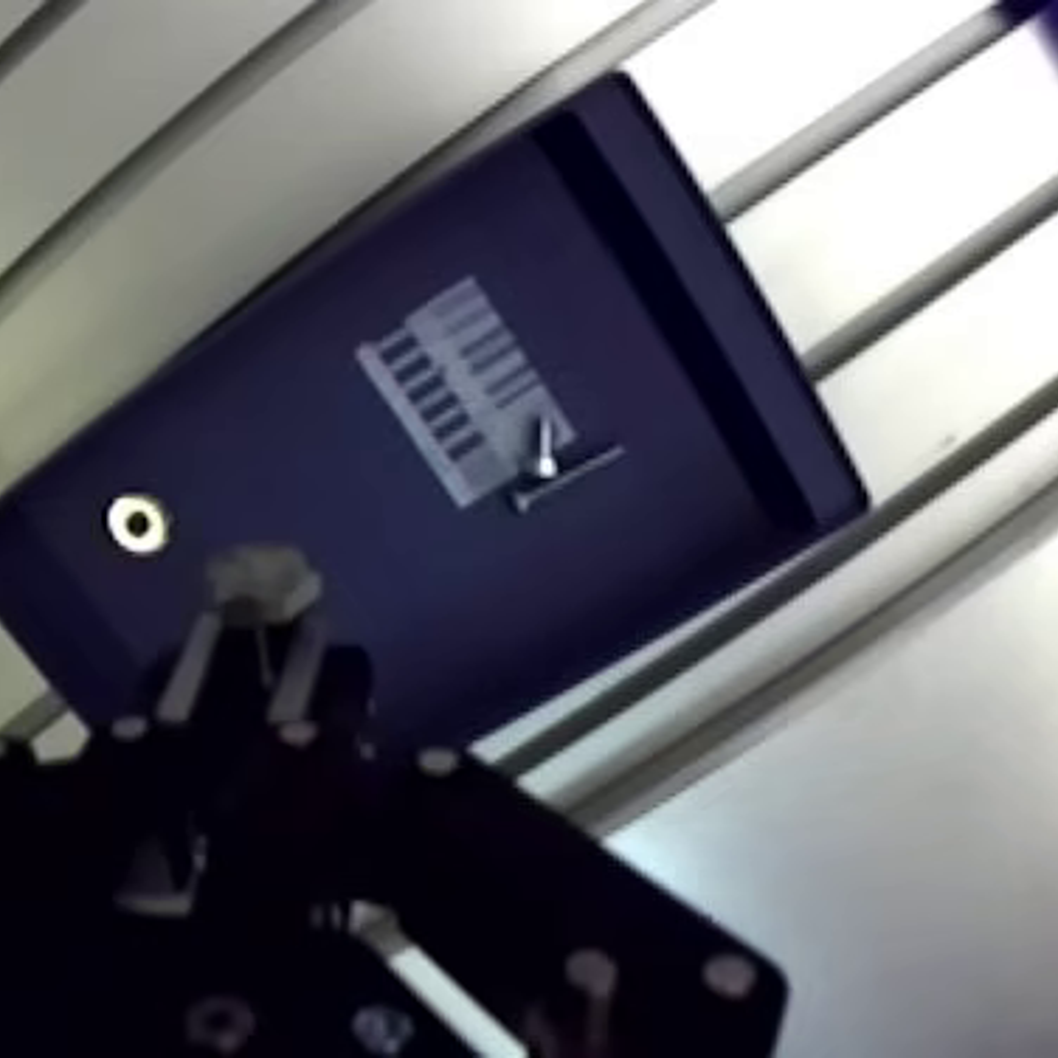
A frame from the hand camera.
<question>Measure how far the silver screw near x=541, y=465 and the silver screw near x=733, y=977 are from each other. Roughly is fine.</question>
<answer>19 cm.</answer>
